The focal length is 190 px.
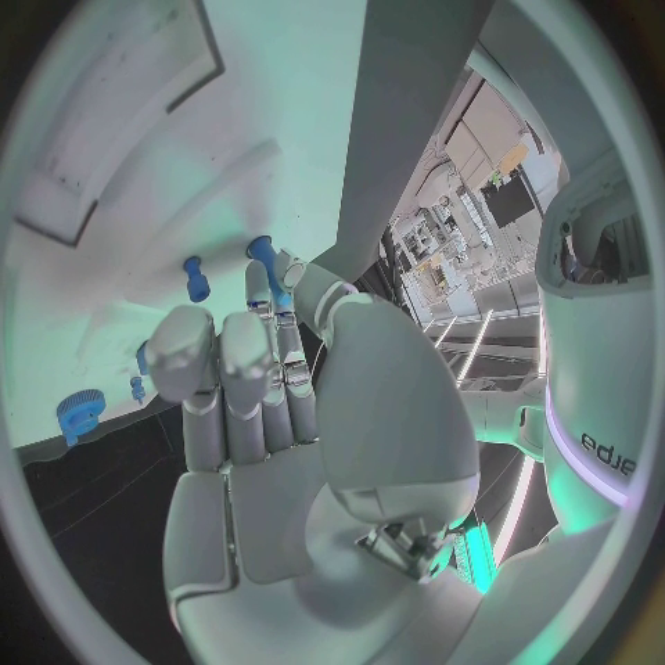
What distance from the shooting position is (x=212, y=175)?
0.066 meters

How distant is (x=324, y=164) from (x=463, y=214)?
3.115m

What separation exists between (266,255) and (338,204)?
0.303 feet

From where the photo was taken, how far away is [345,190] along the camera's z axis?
156 mm

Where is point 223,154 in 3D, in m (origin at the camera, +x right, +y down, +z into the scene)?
(-0.045, -0.063, 0.061)

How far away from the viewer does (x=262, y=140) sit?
0.070 metres

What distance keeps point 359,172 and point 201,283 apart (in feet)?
0.481

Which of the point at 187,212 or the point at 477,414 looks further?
the point at 477,414

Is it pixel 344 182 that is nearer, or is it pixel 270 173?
pixel 270 173

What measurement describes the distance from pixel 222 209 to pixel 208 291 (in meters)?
0.038

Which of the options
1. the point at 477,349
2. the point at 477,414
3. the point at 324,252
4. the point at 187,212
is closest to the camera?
the point at 187,212

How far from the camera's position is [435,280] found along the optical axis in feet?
8.746

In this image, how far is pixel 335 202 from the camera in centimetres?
16.5

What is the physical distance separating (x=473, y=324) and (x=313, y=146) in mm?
4708

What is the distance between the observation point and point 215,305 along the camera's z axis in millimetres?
160

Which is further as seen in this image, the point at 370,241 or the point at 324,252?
the point at 370,241

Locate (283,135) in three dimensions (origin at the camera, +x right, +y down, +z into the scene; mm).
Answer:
(-22, -80, 74)

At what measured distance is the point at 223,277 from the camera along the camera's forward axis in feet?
0.448

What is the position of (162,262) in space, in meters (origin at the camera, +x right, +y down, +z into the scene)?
(-0.093, -0.032, 0.080)

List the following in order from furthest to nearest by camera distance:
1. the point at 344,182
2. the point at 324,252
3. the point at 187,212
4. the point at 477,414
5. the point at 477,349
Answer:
the point at 477,349 → the point at 477,414 → the point at 324,252 → the point at 344,182 → the point at 187,212

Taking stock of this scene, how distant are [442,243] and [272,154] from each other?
3685mm

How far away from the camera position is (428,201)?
2.039m

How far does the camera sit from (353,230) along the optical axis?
0.252 m
